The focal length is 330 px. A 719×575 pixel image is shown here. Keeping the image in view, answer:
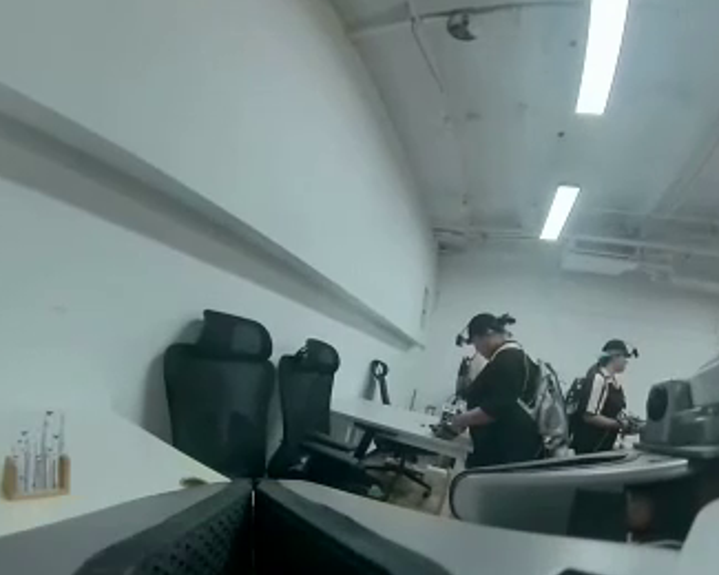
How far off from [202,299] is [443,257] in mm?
4281

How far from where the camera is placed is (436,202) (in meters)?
4.051

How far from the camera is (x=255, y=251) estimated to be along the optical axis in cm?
143.7

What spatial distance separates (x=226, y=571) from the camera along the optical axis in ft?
0.238

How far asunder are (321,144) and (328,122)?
165 mm

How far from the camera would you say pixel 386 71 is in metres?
2.346

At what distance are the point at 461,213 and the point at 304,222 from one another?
3.177 meters

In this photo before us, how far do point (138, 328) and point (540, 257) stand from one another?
16.318 feet

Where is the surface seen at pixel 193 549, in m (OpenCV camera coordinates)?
(-0.037, 0.066, 0.061)

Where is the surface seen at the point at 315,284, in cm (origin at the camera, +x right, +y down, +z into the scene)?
(-25.2, -2.1, 194.7)

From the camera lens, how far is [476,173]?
347.8 cm

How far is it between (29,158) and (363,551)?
100.5cm

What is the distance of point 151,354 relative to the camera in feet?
3.050

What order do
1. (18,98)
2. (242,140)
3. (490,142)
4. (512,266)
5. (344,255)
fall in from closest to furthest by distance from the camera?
(18,98) → (242,140) → (344,255) → (490,142) → (512,266)

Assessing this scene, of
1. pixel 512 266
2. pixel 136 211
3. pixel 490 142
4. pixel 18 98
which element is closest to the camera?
pixel 18 98

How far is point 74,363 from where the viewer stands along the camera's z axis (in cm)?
67.4

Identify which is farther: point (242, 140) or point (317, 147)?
point (317, 147)

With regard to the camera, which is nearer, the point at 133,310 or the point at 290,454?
the point at 133,310

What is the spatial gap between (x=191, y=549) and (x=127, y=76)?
1.006 metres

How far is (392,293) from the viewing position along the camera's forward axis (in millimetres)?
2943

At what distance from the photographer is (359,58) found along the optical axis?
84.39 inches

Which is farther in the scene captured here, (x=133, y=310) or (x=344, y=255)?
(x=344, y=255)

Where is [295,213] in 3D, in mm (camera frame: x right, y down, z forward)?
(-269, -328, 1440)
